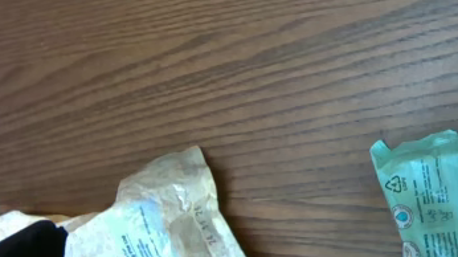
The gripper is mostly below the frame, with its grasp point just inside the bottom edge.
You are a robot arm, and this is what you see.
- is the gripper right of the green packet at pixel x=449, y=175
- no
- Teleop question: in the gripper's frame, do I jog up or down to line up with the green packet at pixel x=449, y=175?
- Down.
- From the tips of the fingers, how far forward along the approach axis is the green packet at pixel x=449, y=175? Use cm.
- 12.0 cm forward.
